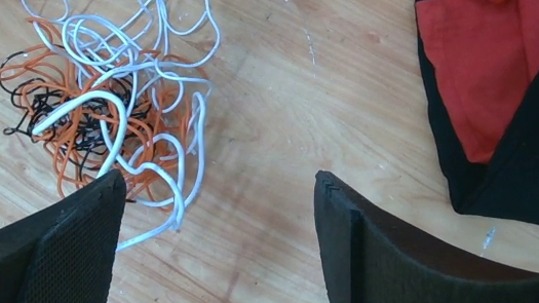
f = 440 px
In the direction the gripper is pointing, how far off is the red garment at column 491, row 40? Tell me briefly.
Around 140mm forward.
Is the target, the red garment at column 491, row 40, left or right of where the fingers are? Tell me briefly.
Right, no doubt.
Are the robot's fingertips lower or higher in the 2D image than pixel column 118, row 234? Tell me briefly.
The robot's fingertips are higher in the 2D image.
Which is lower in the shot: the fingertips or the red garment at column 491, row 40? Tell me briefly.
In the shot, the fingertips appear lower than the red garment at column 491, row 40.
